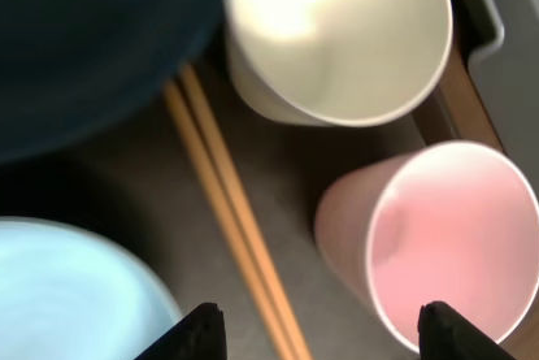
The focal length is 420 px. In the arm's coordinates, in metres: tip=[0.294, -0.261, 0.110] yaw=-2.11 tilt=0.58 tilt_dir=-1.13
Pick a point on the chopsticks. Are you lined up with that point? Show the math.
Chopsticks: pixel (240, 238)
Where the gripper would land: (234, 249)
Gap right in the image ≈ 0.003 m
Gap up in the image ≈ 0.005 m
Image right, in the arm's axes = (cos(yaw), sin(yaw)) = (cos(-2.11), sin(-2.11)) = (-0.513, -0.858)
Image up, in the arm's axes = (-sin(yaw), cos(yaw)) = (0.858, -0.513)
Move = gap right · image right + gap up · image up = 0.003 · (-0.513, -0.858) + 0.005 · (0.858, -0.513) = (0.003, -0.005) m
Goal = tip + move = (0.294, -0.261) + (0.003, -0.005) = (0.297, -0.266) m
Distance to move = √(0.003² + (-0.005)²) = 0.006 m
Lined up (within 0.02 m)? 0.006 < 0.02, so yes
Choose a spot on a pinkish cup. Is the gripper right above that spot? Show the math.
Pinkish cup: pixel (452, 242)
Where the gripper would land: (234, 249)
Gap right in the image ≈ 0.091 m
Gap up in the image ≈ 0.006 m
Image right, in the arm's axes = (cos(yaw), sin(yaw)) = (cos(-2.11), sin(-2.11)) = (-0.513, -0.858)
Image up, in the arm's axes = (-sin(yaw), cos(yaw)) = (0.858, -0.513)
Move = gap right · image right + gap up · image up = 0.091 · (-0.513, -0.858) + 0.006 · (0.858, -0.513) = (-0.042, -0.081) m
Goal = tip + move = (0.294, -0.261) + (-0.042, -0.081) = (0.252, -0.342) m
Distance to move = √((-0.042)² + (-0.081)²) = 0.091 m
Lined up (within 0.02 m)? 0.091 ≥ 0.02, so no
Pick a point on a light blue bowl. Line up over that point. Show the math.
Light blue bowl: pixel (17, 317)
Where the gripper would land: (234, 249)
Gap right in the image ≈ -0.088 m
Gap up in the image ≈ -0.025 m
Image right, in the arm's axes = (cos(yaw), sin(yaw)) = (cos(-2.11), sin(-2.11)) = (-0.513, -0.858)
Image up, in the arm's axes = (-sin(yaw), cos(yaw)) = (0.858, -0.513)
Move = gap right · image right + gap up · image up = -0.088 · (-0.513, -0.858) + (-0.025) · (0.858, -0.513) = (0.024, 0.088) m
Goal = tip + move = (0.294, -0.261) + (0.024, 0.088) = (0.318, -0.173) m
Distance to move = √(0.024² + 0.088²) = 0.091 m
Lined up before the move (within 0.02 m)? 0.091 ≥ 0.02, so no
